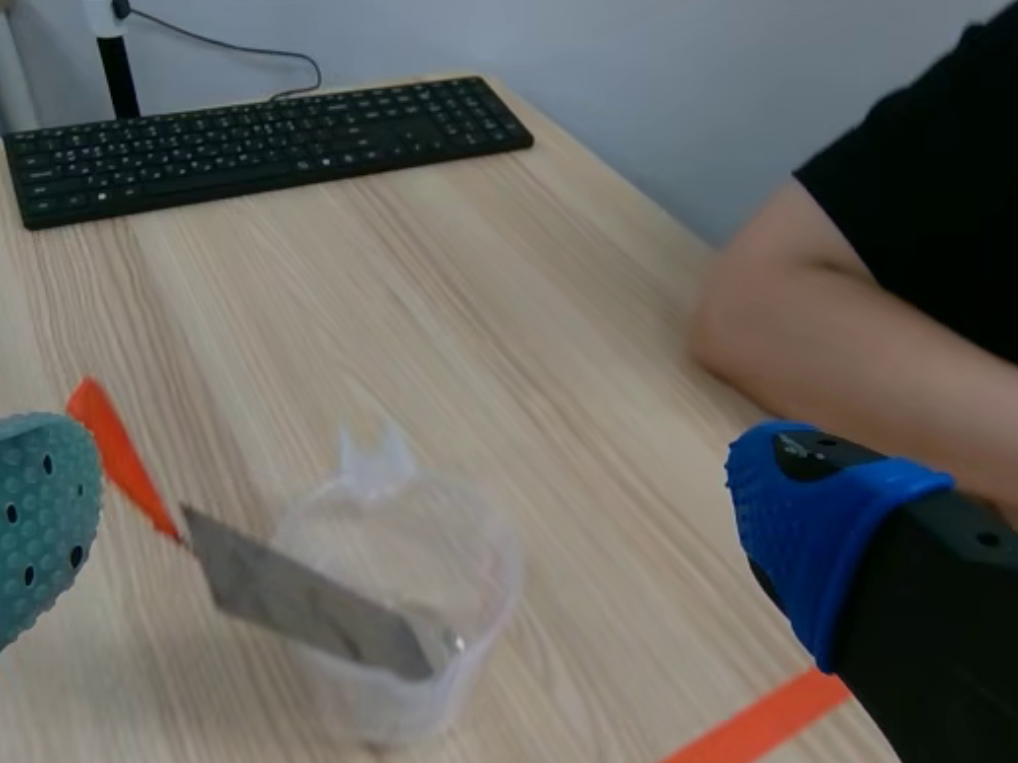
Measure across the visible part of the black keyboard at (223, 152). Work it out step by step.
Real size ~ 41.6 cm
Opposite edges: (11, 183), (511, 112)
Size in pixels = sqrt((511 - 11)**2 + (183 - 112)**2) = 505 px
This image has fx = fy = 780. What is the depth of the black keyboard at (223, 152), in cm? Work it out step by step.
Distance from the camera = focal length * real size / size in pixels = 780 * 41.6 / 505 = 64.3 cm
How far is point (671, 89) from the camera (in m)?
0.772
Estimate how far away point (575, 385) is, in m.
0.492
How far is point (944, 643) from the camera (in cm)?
7.5
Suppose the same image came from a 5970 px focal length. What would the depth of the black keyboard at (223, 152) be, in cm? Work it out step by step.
Distance from the camera = focal length * real size / size in pixels = 5970 * 41.6 / 505 = 491.8 cm
